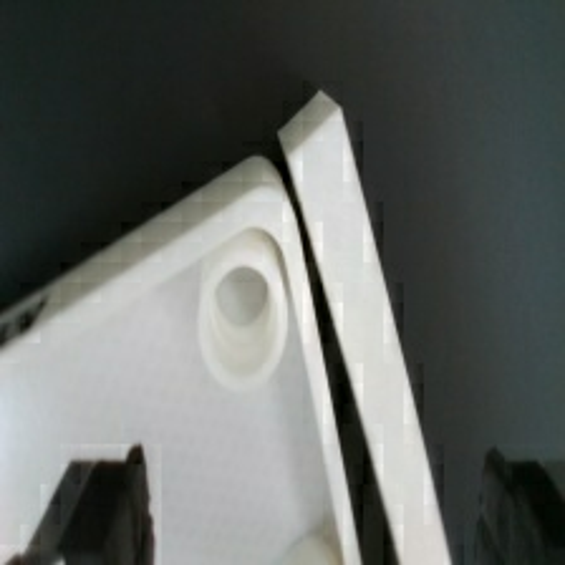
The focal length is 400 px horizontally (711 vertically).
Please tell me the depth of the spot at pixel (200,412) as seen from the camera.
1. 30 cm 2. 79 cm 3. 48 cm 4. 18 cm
4
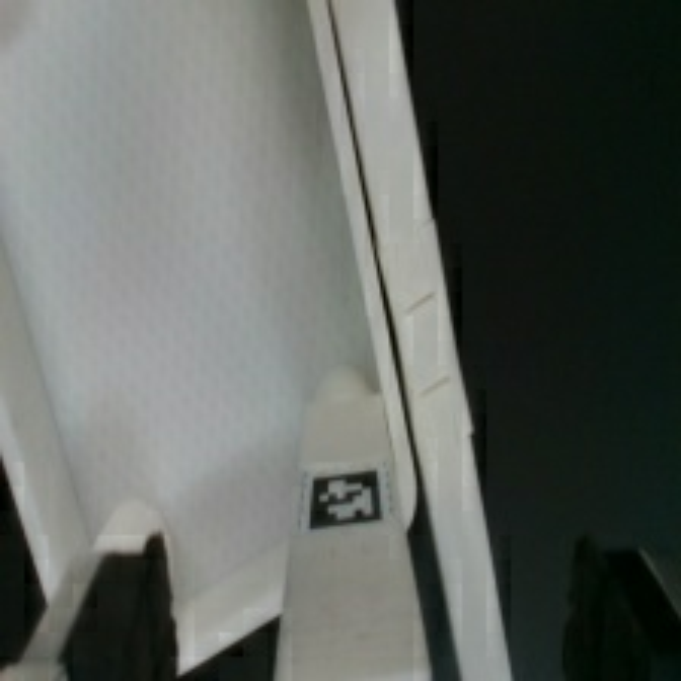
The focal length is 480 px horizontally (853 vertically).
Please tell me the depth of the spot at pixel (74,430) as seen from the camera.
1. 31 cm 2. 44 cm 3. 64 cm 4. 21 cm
4
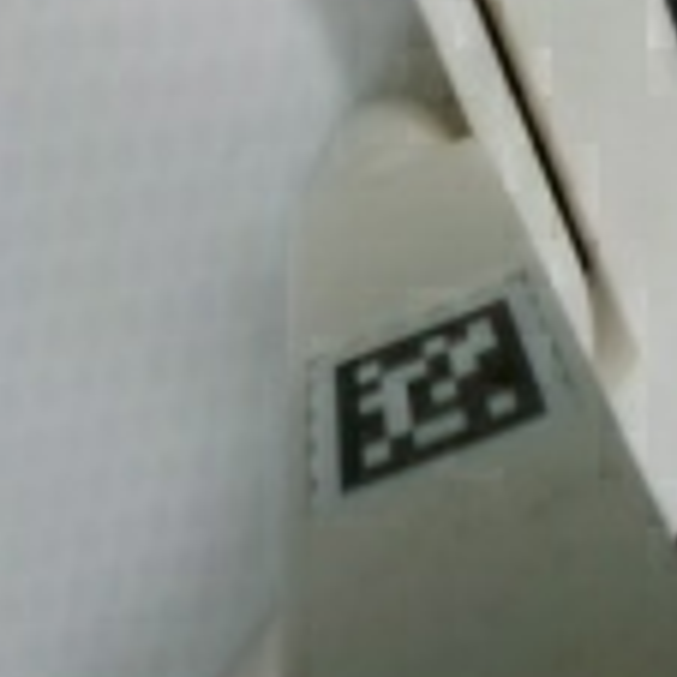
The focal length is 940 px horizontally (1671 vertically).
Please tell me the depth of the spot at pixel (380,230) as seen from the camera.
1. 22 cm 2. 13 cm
2
